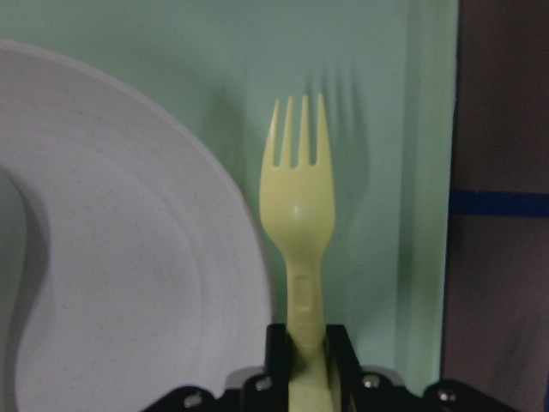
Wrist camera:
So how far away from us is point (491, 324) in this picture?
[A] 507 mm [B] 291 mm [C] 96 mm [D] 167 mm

[D]

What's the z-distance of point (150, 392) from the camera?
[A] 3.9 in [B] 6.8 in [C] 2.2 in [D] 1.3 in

[B]

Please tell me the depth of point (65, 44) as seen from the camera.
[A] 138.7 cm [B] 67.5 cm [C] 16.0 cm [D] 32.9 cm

[C]

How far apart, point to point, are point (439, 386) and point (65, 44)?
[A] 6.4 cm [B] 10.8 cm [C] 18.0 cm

[C]

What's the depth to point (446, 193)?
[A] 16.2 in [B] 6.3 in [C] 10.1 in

[B]

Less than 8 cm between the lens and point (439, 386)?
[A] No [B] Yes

[A]

